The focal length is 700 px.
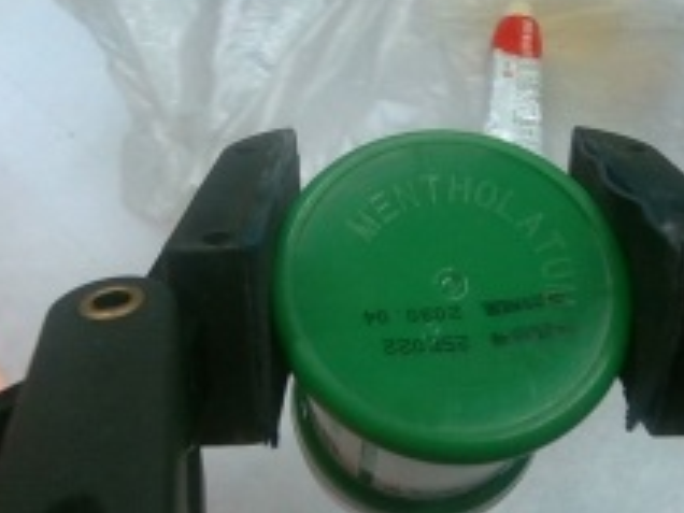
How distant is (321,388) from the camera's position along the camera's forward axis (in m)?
0.064

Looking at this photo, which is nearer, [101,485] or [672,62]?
[101,485]

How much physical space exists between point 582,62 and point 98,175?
8.87 inches

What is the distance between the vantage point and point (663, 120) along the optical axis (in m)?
0.301

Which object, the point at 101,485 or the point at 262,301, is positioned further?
the point at 262,301

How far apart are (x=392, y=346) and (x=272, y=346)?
13 mm

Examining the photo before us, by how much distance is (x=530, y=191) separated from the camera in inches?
2.79

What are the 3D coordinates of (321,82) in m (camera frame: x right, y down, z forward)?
(-0.009, -0.078, 0.313)

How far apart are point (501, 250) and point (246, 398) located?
29 millimetres

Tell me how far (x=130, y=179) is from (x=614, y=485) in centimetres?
20.7

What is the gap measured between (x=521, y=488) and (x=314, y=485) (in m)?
0.060

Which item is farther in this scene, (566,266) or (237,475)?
(237,475)

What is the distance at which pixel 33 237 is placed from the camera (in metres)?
0.267

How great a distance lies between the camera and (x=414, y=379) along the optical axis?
63 mm

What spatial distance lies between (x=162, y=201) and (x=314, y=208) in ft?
0.704

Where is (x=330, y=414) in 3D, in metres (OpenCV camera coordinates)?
(-0.001, 0.014, 0.065)

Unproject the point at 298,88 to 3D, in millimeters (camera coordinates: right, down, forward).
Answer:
(-19, -74, 310)

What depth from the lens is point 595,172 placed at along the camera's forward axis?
0.251 feet

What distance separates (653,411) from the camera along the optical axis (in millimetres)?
67

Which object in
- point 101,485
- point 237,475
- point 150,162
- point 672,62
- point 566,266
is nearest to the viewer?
point 101,485

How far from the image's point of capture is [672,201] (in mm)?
68

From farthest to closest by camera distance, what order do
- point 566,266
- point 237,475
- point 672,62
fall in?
point 672,62
point 237,475
point 566,266

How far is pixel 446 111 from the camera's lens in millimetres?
303
